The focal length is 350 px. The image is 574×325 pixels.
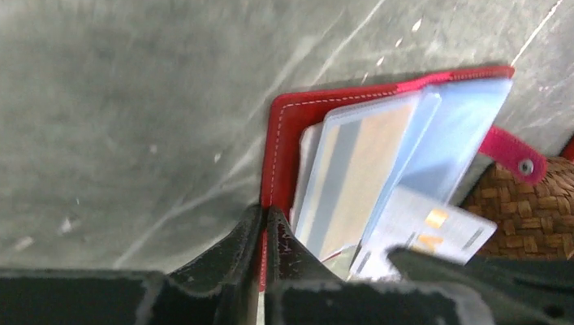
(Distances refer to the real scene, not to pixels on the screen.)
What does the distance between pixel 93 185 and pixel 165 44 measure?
46 mm

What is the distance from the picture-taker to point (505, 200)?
280 mm

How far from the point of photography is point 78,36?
3.13 inches

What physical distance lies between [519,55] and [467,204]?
0.442 ft

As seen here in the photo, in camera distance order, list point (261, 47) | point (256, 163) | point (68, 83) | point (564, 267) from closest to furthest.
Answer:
point (68, 83) → point (261, 47) → point (256, 163) → point (564, 267)

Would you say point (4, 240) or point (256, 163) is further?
point (256, 163)

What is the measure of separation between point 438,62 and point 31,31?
0.516 feet

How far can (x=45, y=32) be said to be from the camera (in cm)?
7.6

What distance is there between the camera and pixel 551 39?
0.726 feet

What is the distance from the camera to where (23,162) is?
87 mm

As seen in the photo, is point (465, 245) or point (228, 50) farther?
point (465, 245)

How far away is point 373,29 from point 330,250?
11.5cm

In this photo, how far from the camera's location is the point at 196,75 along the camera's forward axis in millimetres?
101

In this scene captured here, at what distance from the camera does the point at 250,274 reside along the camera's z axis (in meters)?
0.09

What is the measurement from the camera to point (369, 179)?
0.562 ft

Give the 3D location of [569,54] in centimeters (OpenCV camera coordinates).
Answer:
(20.0, -7.6, 25.1)

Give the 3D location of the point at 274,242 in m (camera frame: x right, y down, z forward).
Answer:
(-0.004, 0.023, 0.100)

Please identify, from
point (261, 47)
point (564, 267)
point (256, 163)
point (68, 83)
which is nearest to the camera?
point (68, 83)

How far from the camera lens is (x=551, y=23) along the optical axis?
0.21m

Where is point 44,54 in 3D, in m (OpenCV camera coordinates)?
(-0.055, -0.024, 0.078)

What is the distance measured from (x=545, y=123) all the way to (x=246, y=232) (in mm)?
316

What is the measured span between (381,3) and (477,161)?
187 mm
